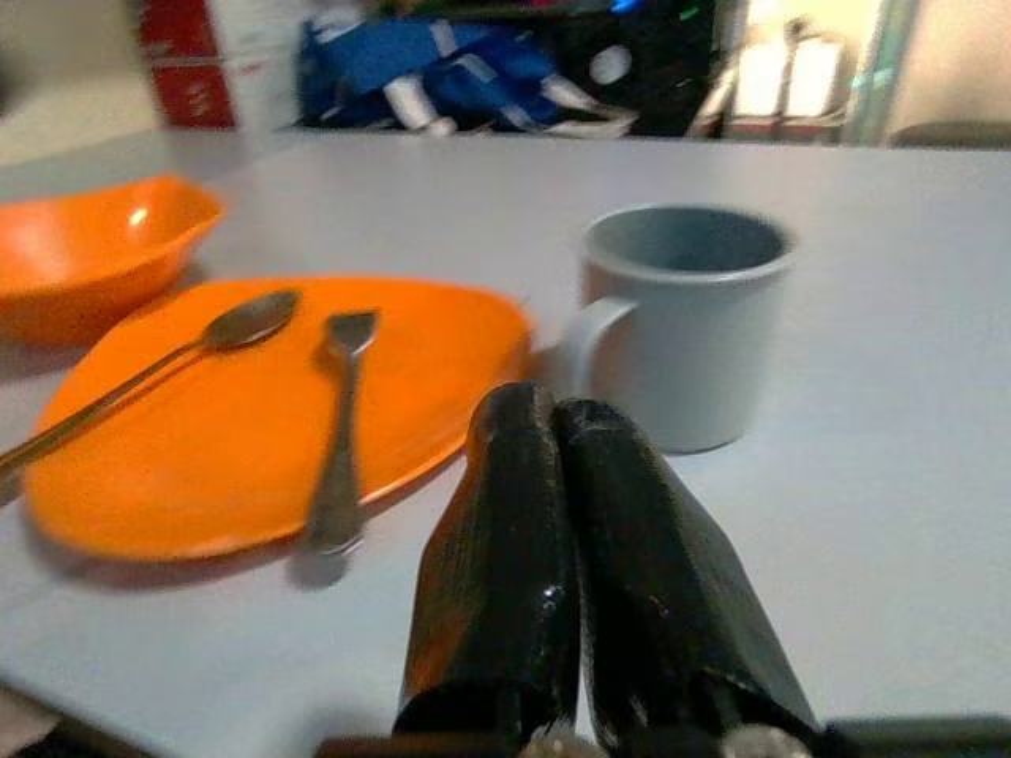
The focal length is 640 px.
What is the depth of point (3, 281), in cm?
39.8
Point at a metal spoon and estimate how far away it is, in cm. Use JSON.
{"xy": [335, 521], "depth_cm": 21.4}
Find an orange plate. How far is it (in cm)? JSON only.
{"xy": [201, 466], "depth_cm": 26.1}
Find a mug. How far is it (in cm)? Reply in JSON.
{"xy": [668, 340], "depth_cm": 23.0}
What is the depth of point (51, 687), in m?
0.189
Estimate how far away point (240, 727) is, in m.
0.172
